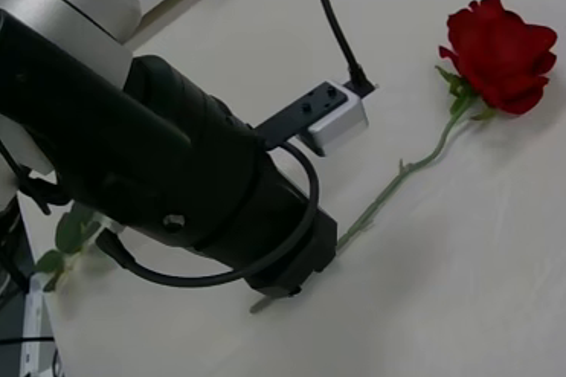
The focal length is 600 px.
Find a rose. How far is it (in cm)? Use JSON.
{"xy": [507, 63], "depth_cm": 43.6}
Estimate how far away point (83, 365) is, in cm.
50.7
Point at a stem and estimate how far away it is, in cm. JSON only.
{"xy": [406, 171], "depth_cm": 47.8}
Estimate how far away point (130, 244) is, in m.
0.559
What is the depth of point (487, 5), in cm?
44.9
